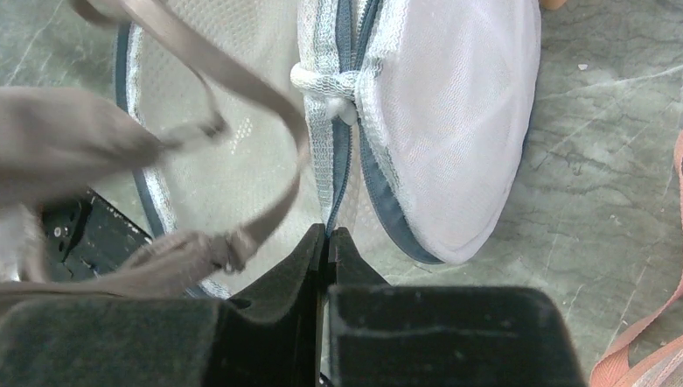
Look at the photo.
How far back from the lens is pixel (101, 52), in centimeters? 40.0 cm
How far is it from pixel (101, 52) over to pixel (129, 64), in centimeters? 20.1 cm
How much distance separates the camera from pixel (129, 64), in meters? 0.248 m
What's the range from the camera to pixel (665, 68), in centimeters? 19.6 cm
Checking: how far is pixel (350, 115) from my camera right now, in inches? 4.5 in
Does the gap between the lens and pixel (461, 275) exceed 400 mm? no
